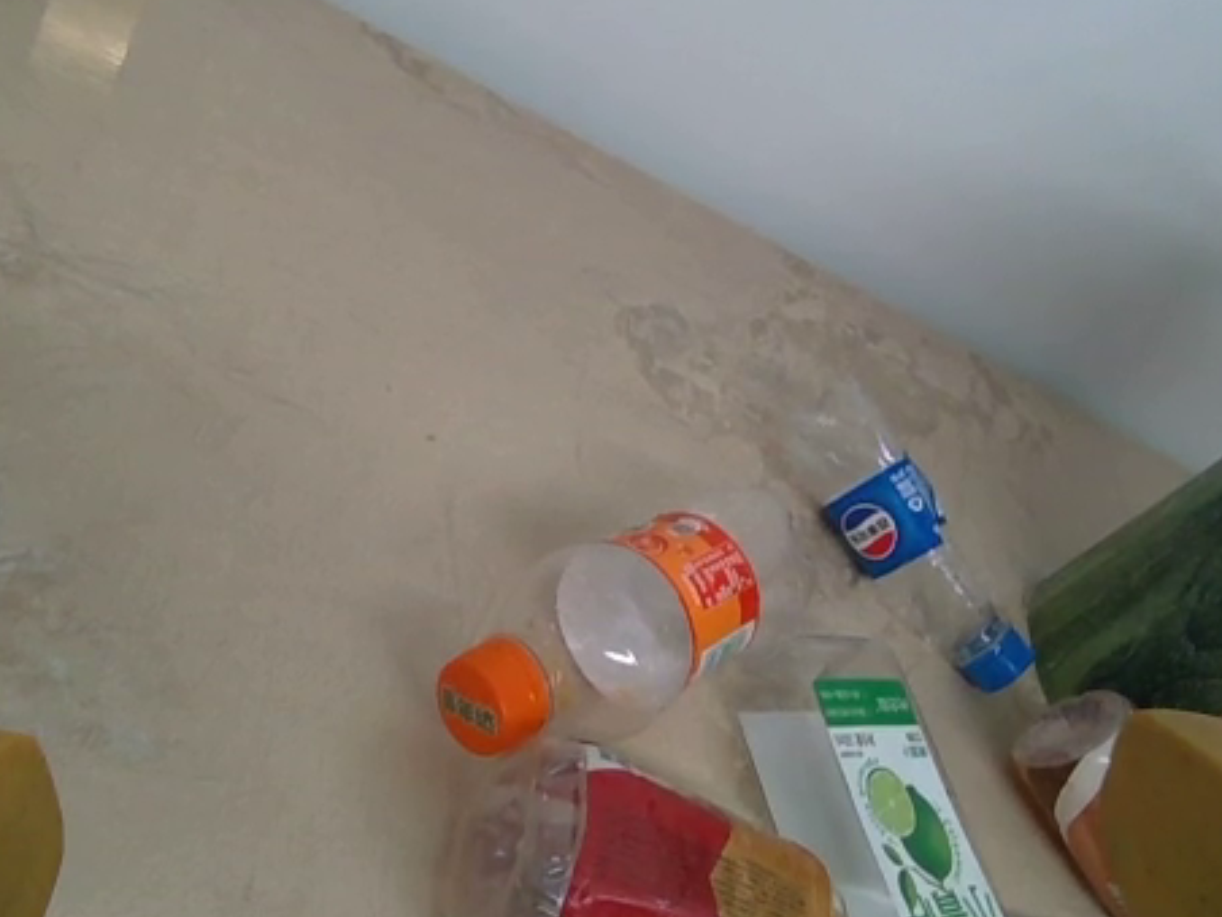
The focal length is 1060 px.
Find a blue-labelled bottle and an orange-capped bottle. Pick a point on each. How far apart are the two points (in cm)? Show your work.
Blue-labelled bottle: pixel (896, 515), depth ≈ 47.6 cm
Orange-capped bottle: pixel (612, 623), depth ≈ 32.9 cm
Offset in the image plane ≈ 13.7 cm
Depth offset = 47.6 − 32.9 = 14.7 cm
Distance = √(offset in the image plane² + depth offset²) = √(13.7² + 14.7²) = 20.1 cm
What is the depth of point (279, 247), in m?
0.418
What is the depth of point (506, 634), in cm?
31.7
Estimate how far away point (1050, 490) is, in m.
0.680
